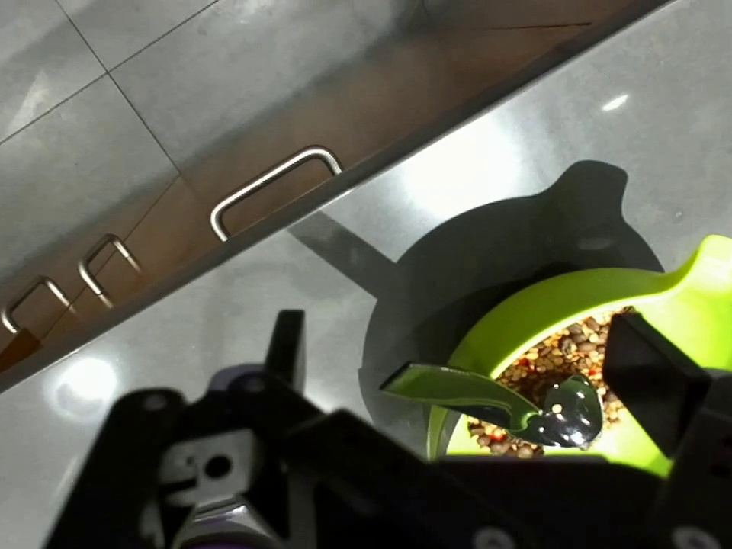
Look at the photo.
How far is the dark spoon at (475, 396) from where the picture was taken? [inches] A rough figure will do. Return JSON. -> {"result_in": 10}
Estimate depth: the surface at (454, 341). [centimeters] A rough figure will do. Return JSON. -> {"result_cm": 34}
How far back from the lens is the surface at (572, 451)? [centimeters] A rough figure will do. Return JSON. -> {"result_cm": 37}
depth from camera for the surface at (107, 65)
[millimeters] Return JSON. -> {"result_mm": 1056}
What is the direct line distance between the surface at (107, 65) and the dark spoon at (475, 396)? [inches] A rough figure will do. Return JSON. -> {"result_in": 42}
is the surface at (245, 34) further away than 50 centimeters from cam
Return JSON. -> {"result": true}
